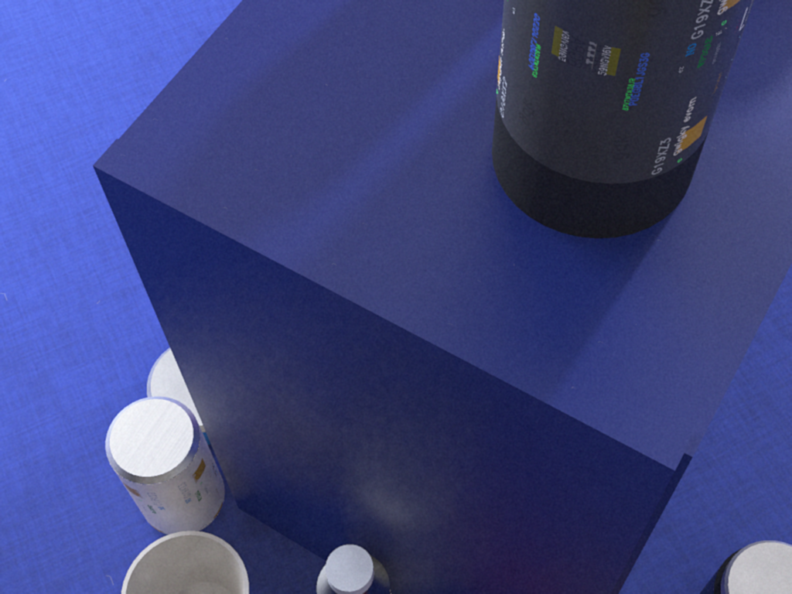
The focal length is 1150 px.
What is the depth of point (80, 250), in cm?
102.0
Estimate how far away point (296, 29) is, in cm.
54.3
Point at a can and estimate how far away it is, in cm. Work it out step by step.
Location: (165, 465)
Endpoints: (124, 485), (208, 448)
Apparent span = sqrt((208 - 124)^2 + (485 - 448)^2) = 92 px
Actual span: about 6.3 cm
Distance from the camera = focal length * actual span / apparent span = 1150 * 6.3 / 92 = 78.8 cm
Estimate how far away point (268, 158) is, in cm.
50.6
